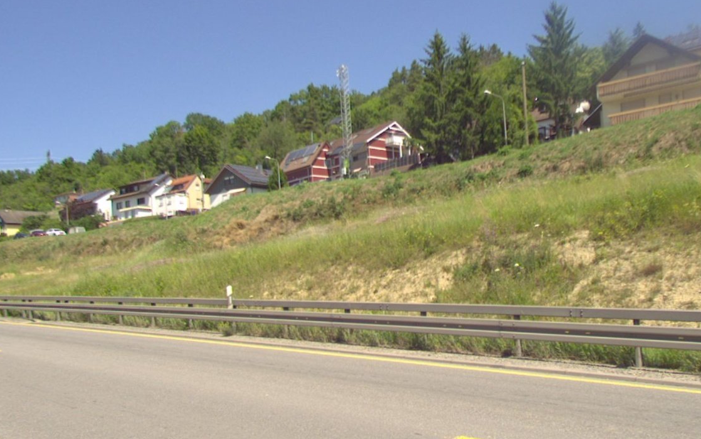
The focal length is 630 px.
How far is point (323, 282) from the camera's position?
20301 mm

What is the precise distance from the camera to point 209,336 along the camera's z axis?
15.7 meters

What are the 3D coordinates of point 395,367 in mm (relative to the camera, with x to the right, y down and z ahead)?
(739, 2338, 9980)

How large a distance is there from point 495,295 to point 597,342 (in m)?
6.20

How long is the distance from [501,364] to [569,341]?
1.09m

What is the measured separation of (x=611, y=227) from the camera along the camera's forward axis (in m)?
15.8

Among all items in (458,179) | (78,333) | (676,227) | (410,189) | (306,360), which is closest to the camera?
(306,360)

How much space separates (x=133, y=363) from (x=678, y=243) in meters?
11.9

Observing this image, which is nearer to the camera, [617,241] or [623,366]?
[623,366]

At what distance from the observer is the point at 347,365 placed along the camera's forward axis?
10295 millimetres

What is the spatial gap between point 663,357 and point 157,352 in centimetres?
954

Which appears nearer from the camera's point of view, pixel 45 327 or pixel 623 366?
pixel 623 366

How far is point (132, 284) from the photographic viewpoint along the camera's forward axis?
1110 inches

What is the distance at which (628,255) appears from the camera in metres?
14.5

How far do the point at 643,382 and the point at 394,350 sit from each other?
4.90m

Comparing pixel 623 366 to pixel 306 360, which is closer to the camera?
pixel 623 366

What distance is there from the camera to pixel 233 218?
2193 inches

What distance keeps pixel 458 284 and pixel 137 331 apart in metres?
9.20

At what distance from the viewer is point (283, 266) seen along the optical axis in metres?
22.8

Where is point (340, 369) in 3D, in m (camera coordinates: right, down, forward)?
(-0.16, 2.33, 9.84)

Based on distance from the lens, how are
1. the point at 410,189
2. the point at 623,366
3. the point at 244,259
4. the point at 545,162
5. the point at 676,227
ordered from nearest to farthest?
the point at 623,366
the point at 676,227
the point at 244,259
the point at 545,162
the point at 410,189

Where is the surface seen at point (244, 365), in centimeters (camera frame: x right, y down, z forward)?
(-178, 240, 1048)

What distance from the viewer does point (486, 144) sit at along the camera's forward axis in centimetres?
5900
